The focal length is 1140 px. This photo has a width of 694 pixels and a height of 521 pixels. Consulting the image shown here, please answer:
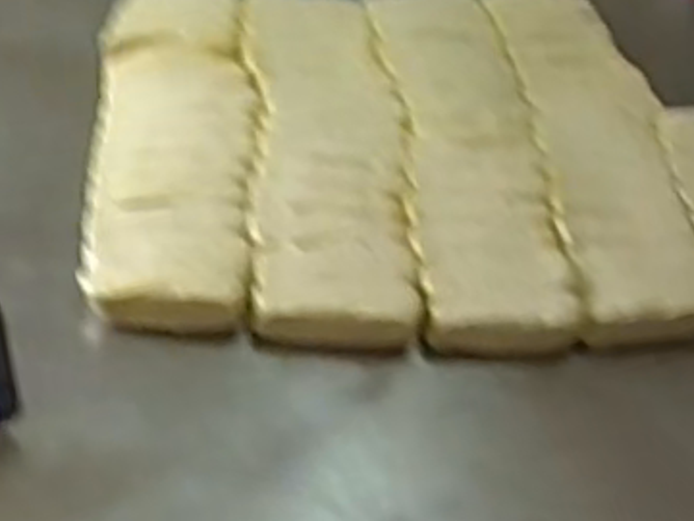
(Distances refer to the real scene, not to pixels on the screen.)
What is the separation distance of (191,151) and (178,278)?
0.11m

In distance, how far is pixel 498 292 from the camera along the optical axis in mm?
722

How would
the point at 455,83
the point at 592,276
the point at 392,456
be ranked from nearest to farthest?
the point at 392,456, the point at 592,276, the point at 455,83

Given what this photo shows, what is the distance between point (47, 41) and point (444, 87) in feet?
1.08

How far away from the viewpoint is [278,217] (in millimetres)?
754

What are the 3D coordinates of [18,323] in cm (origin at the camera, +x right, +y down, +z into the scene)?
(-21.4, 4.1, 74.0)

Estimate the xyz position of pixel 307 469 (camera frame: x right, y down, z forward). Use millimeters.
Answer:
(-23, 122, 671)

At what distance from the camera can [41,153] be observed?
2.760 ft

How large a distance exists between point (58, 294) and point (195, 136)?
0.483 feet

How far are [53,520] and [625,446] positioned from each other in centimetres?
33.5

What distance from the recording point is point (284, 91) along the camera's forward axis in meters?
0.84

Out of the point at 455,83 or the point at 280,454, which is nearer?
the point at 280,454

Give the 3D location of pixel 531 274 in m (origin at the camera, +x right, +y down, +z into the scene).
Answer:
(0.117, 0.009, 0.732)

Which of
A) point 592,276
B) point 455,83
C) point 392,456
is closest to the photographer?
point 392,456

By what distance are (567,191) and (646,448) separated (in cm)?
19.2

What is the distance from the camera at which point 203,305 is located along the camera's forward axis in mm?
719

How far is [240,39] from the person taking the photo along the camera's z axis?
2.906 feet

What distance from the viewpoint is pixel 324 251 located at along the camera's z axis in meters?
0.74

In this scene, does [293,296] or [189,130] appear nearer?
[293,296]

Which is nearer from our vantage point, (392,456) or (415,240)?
(392,456)

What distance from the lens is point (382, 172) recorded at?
2.568 ft

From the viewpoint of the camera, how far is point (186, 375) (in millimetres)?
712

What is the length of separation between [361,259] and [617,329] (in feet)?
0.55
